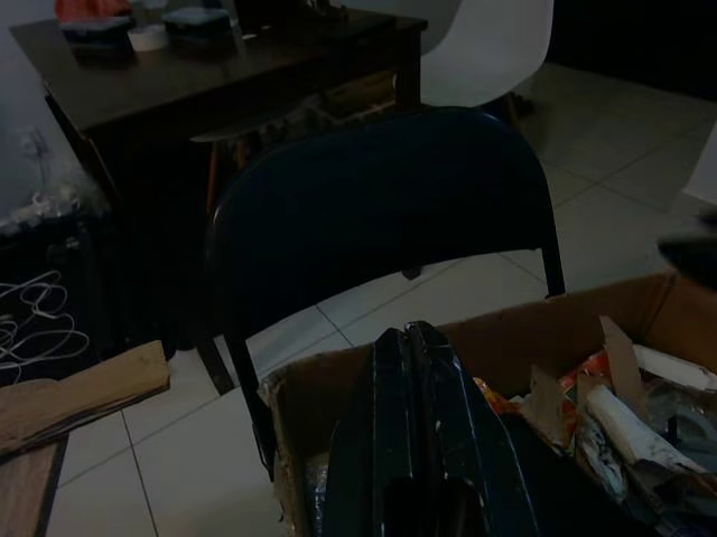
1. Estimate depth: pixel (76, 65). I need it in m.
0.88m.
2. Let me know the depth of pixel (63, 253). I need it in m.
1.35m.
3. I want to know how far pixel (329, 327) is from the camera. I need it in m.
1.16m.
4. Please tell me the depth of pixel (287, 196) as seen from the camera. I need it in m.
0.47m.
